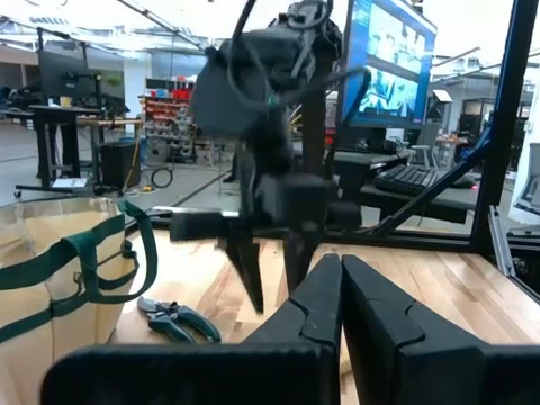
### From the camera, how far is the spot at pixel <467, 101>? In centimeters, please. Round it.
Roughly 377 centimeters.

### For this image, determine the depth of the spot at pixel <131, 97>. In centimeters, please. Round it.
Roughly 464 centimeters.

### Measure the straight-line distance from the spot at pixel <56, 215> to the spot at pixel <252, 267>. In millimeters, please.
Roughly 236 millimeters.

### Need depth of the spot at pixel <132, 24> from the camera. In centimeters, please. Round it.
Roughly 456 centimeters.

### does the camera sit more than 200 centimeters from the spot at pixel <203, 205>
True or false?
True.

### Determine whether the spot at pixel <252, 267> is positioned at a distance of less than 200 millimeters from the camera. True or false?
False.

